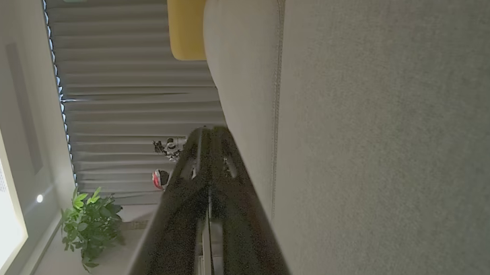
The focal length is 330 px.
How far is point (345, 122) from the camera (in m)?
0.235
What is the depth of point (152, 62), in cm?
386.7
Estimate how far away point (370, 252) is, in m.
0.211
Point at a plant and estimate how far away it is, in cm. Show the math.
Position in the image: (91, 220)
Endpoints: (64, 246), (114, 204)
Span in pixels = sqrt((114 - 64)^2 + (246 - 204)^2) = 65 px
True span ≈ 66.9 cm
Distance = focal length * true span / span in pixels = 330 * 66.9 / 65 = 339.6 cm
